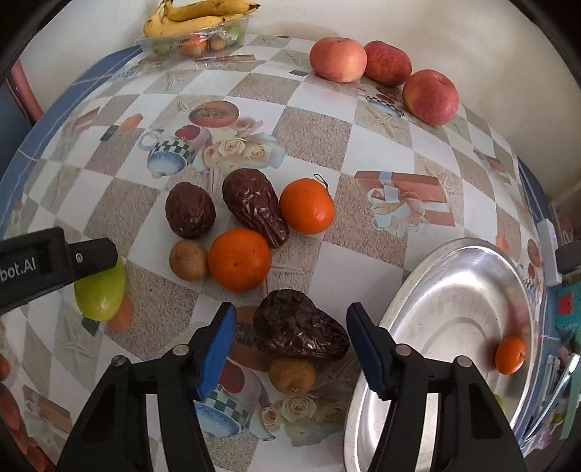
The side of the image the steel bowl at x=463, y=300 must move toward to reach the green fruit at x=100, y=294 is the left.
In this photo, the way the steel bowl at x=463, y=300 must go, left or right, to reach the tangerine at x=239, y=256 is left.
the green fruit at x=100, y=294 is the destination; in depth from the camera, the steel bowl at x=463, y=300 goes closer
